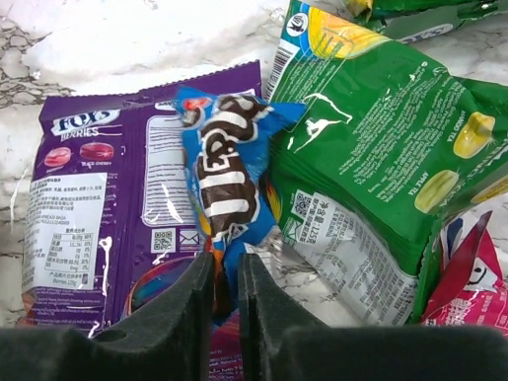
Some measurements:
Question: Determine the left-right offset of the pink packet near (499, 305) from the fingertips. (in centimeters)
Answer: About 11.0 cm right.

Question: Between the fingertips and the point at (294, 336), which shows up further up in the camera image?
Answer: In the camera image, the fingertips appear further up.

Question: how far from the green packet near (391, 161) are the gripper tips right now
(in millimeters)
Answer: 76 mm from the fingertips.

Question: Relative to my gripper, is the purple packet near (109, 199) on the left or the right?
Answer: Left, no doubt.

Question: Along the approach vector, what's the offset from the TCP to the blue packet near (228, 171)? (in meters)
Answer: Estimated 0.032 m.

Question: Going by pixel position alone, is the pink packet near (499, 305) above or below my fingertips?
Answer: In the photo, the pink packet near (499, 305) is below the fingertips.

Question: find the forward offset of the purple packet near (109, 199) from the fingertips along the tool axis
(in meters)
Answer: Around 0.047 m to go.

